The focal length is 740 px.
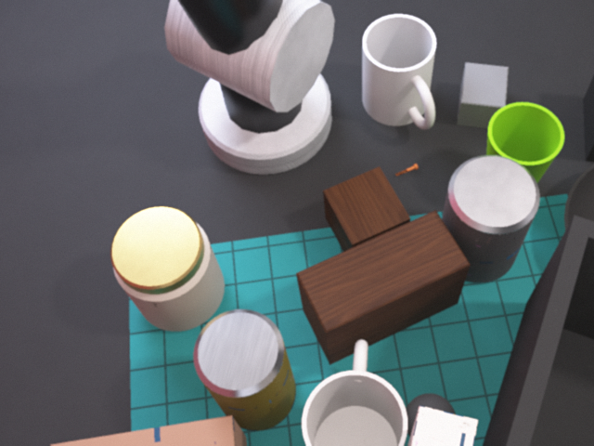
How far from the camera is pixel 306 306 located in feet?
2.056

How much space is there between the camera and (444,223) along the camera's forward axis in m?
0.610

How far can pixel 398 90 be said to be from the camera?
0.714 meters

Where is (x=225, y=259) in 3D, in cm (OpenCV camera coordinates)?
(-6.8, 3.5, 70.7)

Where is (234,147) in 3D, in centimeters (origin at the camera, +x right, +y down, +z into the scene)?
(-6.1, -7.4, 72.7)

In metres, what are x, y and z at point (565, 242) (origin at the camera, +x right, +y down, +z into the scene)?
(0.186, 0.014, 0.506)

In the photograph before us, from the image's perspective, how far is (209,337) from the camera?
54.4 cm

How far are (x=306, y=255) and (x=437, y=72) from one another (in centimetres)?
25.6

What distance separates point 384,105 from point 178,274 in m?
0.282

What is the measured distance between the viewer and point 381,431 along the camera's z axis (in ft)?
2.029

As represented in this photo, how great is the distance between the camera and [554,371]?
631 millimetres

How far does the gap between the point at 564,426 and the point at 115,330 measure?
40.3 centimetres

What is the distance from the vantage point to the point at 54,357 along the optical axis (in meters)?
0.679

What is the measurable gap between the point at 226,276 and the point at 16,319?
197 millimetres

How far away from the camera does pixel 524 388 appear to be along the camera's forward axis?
1.512ft

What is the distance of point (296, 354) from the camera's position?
2.163ft

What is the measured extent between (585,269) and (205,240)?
30.4 cm
